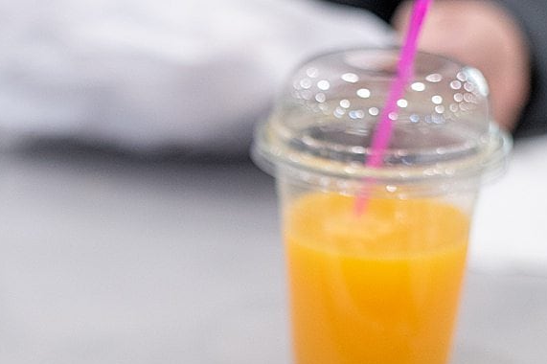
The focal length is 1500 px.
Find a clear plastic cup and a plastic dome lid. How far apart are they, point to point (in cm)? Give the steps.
Clear plastic cup: pixel (398, 216), depth ≈ 57.0 cm
Plastic dome lid: pixel (353, 111), depth ≈ 57.4 cm
Offset in the image plane ≈ 4.4 cm
Depth offset = 57.4 - 57.0 = 0.4 cm
Distance = √(offset in the image plane² + depth offset²) = √(4.4² + 0.4²) = 4.4 cm
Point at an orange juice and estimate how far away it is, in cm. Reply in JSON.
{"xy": [373, 284], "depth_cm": 57.0}
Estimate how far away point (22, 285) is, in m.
0.719
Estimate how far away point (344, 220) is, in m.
0.576
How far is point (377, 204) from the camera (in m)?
0.573
